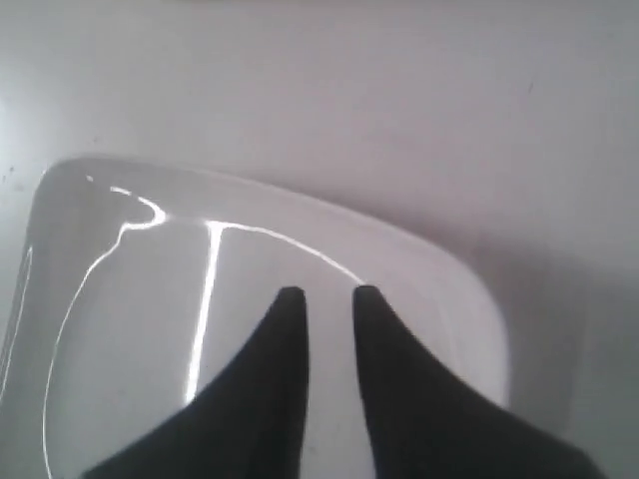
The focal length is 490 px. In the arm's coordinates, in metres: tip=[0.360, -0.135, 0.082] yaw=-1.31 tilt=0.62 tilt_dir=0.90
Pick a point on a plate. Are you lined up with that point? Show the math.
Plate: at (141, 329)
Where the gripper would land if lowered vertically: (397, 322)
Gap right in the image ≈ -0.131 m
Gap up in the image ≈ -0.010 m
Image right, in the arm's axes = (cos(yaw), sin(yaw)) = (cos(-1.31), sin(-1.31)) = (0.258, -0.966)
Image up, in the arm's axes = (-sin(yaw), cos(yaw)) = (0.966, 0.258)
Move = gap right × image right + gap up × image up = -0.131 × (0.258, -0.966) + (-0.010) × (0.966, 0.258) = (-0.043, 0.124) m
Goal = tip + move = (0.360, -0.135) + (-0.043, 0.124) = (0.317, -0.011) m
Distance to move = √((-0.043)² + 0.124²) = 0.131 m
Lined up (within 0.02 m)? 0.131 ≥ 0.02, so no
